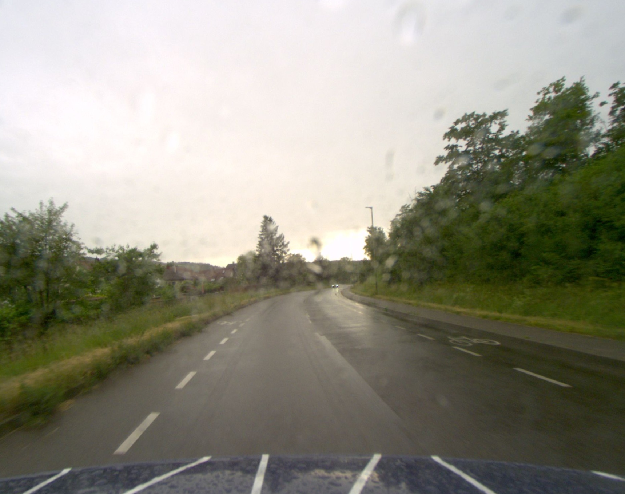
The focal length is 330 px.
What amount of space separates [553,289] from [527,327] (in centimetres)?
364

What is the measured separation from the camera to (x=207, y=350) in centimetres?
822

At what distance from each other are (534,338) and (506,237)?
7370 mm

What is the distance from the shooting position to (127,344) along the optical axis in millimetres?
7590

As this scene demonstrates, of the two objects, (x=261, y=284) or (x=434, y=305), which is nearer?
(x=434, y=305)

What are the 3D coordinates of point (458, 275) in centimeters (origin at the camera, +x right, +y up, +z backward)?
(827, -179, -2071)

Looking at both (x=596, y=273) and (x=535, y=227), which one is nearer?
(x=596, y=273)

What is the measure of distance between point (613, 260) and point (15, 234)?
66.1 ft

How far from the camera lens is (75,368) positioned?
207 inches

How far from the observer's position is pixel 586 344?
26.3 ft

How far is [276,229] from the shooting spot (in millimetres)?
73241

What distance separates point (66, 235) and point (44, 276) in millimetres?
2748

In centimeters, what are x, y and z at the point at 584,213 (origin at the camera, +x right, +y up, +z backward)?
(900, 98, -1289)

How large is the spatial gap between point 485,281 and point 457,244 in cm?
342

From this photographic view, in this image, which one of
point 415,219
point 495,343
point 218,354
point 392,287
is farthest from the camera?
point 415,219

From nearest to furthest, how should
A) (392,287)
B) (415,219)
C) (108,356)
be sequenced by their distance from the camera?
(108,356), (392,287), (415,219)

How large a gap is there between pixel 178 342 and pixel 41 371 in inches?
177

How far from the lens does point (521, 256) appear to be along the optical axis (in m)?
15.4

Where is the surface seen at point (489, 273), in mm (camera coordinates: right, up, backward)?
(7839, -1311, -16375)

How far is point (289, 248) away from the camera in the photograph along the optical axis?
7422cm

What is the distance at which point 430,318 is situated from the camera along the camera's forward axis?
526 inches

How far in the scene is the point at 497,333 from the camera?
31.2 ft

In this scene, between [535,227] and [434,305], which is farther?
[434,305]
